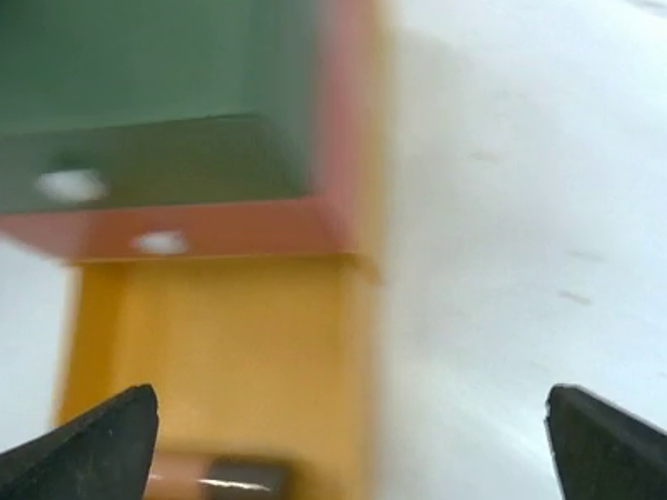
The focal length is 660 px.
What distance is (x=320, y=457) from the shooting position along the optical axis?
0.387m

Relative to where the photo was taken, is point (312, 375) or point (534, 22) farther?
point (534, 22)

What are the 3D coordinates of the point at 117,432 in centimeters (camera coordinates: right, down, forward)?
(-4.1, 3.5, 12.4)

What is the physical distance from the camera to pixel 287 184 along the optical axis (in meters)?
0.272

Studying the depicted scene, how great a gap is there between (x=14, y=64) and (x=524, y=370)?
0.296 metres

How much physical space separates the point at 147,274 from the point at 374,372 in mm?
174

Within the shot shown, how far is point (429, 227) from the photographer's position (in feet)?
1.372

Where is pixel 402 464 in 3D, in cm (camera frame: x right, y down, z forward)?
(4.1, 12.6, 37.6)

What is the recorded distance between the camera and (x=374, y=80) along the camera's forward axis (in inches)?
17.39

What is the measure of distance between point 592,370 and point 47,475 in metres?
0.331

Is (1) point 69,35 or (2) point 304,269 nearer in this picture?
(1) point 69,35

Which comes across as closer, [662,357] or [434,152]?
[662,357]

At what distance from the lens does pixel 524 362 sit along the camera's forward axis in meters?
0.376

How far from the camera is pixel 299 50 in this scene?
271 millimetres

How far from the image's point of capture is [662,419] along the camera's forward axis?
347 mm

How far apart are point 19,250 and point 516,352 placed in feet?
1.203

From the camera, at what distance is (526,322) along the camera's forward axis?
0.384 meters

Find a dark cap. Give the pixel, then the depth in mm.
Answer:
(217, 482), 386 mm
